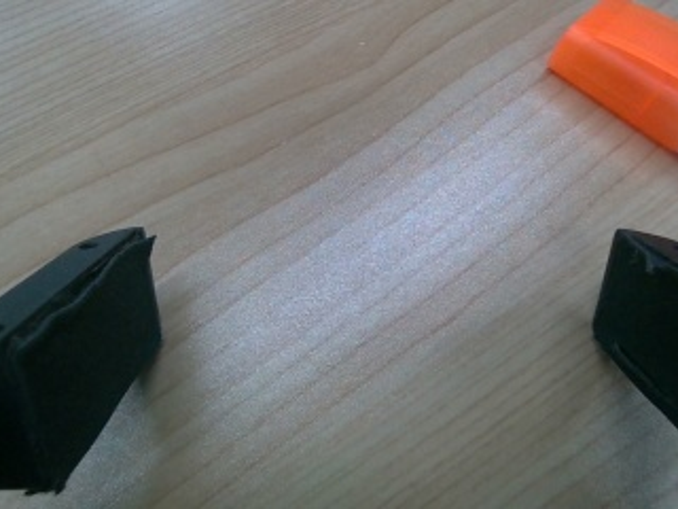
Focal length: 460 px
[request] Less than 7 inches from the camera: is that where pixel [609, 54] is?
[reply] Yes.
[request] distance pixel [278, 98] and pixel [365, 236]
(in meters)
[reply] 0.045
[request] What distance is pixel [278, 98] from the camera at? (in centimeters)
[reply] 12.1
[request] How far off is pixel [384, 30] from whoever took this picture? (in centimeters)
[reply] 13.0
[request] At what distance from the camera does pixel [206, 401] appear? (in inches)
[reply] 3.6
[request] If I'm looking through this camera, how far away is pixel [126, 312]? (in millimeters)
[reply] 76
